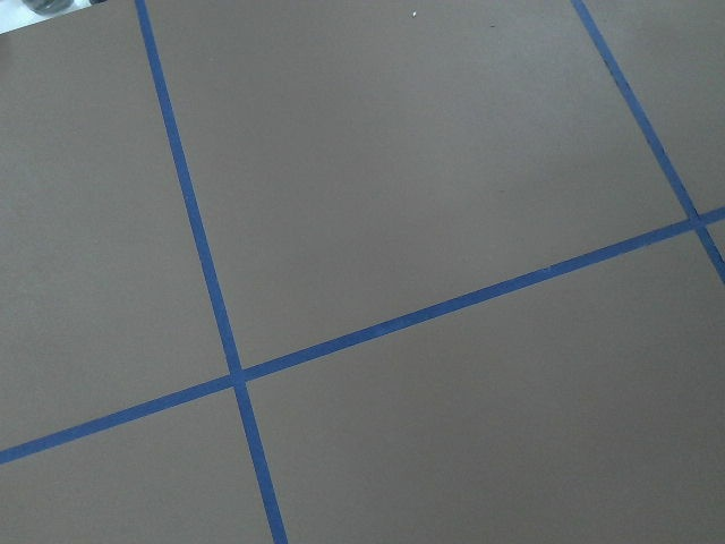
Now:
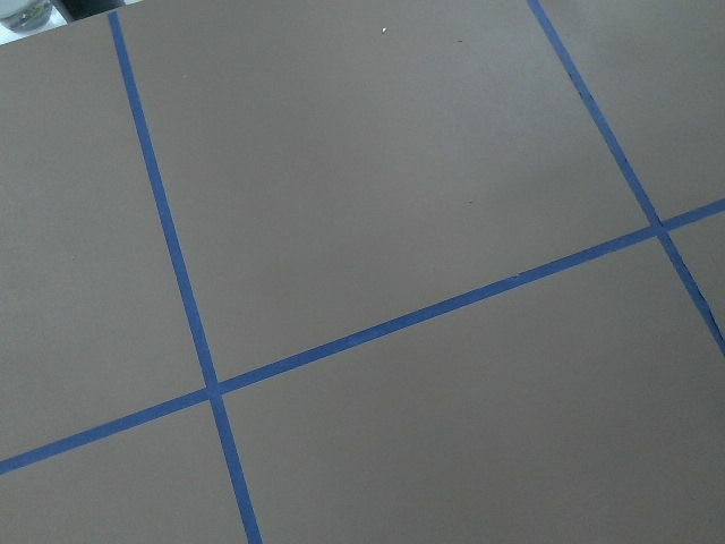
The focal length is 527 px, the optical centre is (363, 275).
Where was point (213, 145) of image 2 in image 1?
[239, 130]
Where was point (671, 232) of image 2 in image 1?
[709, 226]
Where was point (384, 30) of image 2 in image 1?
[414, 13]
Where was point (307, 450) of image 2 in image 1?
[331, 440]
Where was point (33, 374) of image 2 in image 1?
[57, 357]
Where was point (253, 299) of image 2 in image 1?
[278, 287]
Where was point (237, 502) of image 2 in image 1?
[260, 491]
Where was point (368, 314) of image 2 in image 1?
[395, 304]
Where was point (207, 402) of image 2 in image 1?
[231, 389]
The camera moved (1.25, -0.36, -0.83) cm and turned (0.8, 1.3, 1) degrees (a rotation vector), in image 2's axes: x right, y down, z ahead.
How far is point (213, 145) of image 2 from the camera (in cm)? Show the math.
Same point in image 1: (239, 130)
Lens distortion: small
Corrected for the turn = (239, 130) rotated by (-0.8, -1.3, -1) degrees = (224, 139)
Shift in x = 224 - 213 = 11 px
Pixels from centre = 224 - 363 = -139 px
Depth = (focal length × move right - pixels from centre × move ahead) / shift = (527 × 1.25 - (-139) × (-0.83)) / 11 = (658.75 - 115.37) / 11 = 543.38 / 11 = 49.4 cm
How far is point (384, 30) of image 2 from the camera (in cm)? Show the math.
Same point in image 1: (414, 13)
Lens distortion: small
Corrected for the turn = (414, 13) rotated by (-0.8, -1.3, -1) degrees = (397, 22)
Shift in x = 397 - 384 = 13 px
Pixels from centre = 397 - 363 = 34 px
Depth = (focal length × move right - pixels from centre × move ahead) / shift = (527 × 1.25 - 34 × (-0.83)) / 13 = (658.75 - (-28.22)) / 13 = 686.97 / 13 = 52.8 cm
